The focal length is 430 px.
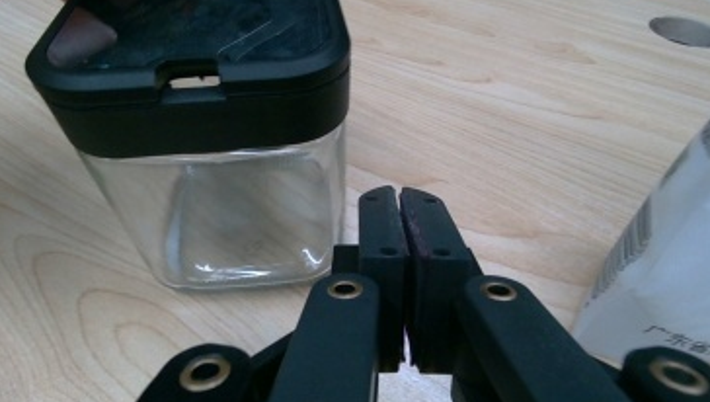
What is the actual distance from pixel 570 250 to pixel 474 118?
0.092 m

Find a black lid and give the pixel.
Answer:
[192, 41]

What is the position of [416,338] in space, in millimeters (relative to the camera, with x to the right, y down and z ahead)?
(11, 26, 78)

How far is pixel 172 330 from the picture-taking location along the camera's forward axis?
14.3 cm

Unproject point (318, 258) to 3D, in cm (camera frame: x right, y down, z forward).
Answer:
(-1.2, 1.9, 14.2)

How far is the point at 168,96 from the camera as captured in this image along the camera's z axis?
0.306ft

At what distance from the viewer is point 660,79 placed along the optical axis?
0.259m

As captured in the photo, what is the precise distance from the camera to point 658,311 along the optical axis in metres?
0.116

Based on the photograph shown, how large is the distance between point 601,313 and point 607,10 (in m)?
0.296

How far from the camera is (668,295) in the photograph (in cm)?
11.2

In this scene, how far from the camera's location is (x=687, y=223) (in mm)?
100

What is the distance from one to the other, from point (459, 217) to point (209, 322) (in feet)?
0.347

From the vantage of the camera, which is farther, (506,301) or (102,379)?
(102,379)

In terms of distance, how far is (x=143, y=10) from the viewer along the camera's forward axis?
12.2cm

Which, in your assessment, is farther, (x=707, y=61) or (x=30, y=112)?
(x=707, y=61)

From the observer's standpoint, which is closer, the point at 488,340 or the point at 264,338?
the point at 488,340

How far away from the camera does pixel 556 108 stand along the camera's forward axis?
0.772 ft

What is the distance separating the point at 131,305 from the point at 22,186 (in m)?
0.092
